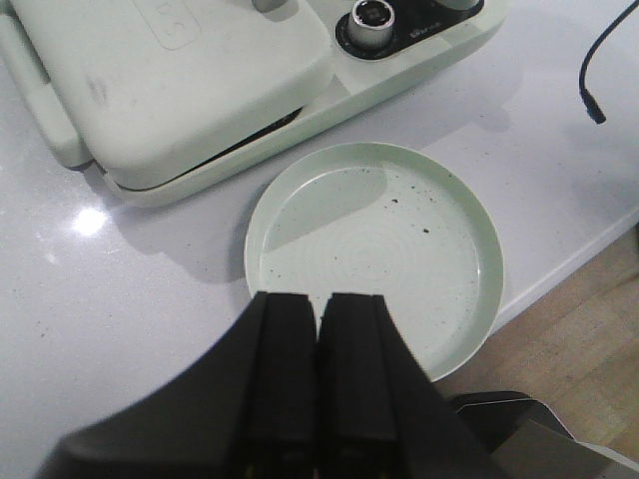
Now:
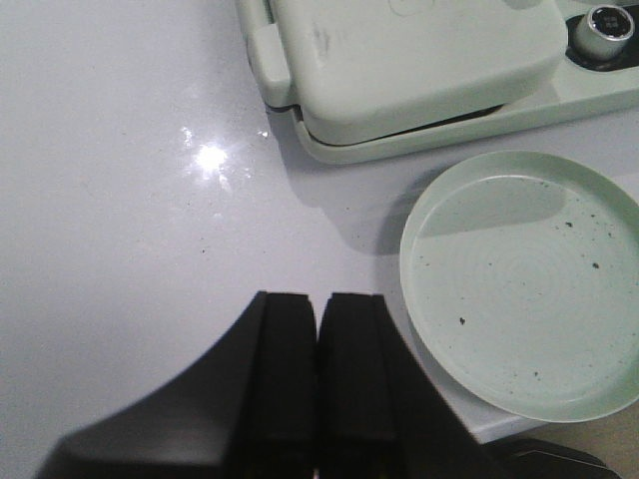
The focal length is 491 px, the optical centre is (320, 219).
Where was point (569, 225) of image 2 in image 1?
[395, 201]
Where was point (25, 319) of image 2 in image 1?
out of view
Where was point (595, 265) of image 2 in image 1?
[425, 231]
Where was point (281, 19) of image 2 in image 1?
[54, 77]
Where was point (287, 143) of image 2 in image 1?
[110, 196]
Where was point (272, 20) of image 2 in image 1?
[47, 80]
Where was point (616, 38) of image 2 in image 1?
[382, 26]
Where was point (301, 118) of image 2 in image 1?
[103, 171]
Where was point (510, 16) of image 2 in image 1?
[274, 29]
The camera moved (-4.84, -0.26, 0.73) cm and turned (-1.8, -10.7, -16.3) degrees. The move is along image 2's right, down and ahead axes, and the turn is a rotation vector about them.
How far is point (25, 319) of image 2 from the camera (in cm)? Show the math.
Match in image 1: out of view, so can't triangulate
Estimated depth ≈ 33.5 cm
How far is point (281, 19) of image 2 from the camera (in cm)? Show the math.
Match in image 1: (54, 77)
Lens distortion: small
With the camera's turn undone = (54, 77) rotated by (1.8, 10.7, 16.3) degrees = (208, 18)
Shift in x = 208 - 281 = -73 px
Pixels from centre = 208 - 320 = -112 px
Depth = (focal length · move right - pixels from centre · move ahead) / shift = (491 · (-4.84) - (-112) · 0.73) / (-73) = (-2376.44 - (-81.76)) / (-73) = -2294.68 / (-73) = 31.4 cm
